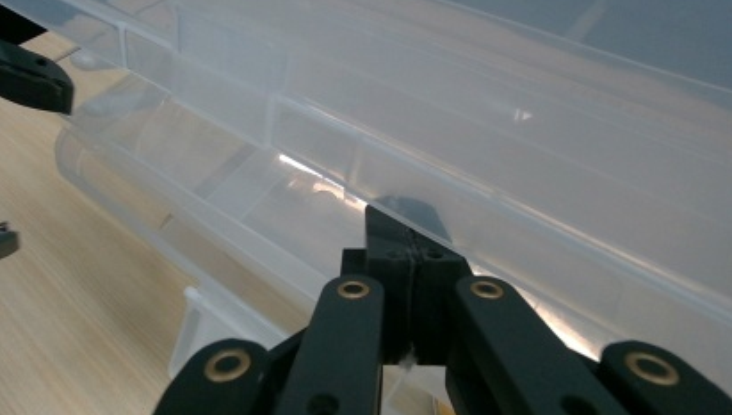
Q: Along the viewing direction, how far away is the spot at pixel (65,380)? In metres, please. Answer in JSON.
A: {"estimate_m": 0.232}
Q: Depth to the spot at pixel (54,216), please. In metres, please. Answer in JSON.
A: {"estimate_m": 0.298}
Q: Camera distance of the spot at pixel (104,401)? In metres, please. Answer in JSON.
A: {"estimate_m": 0.226}
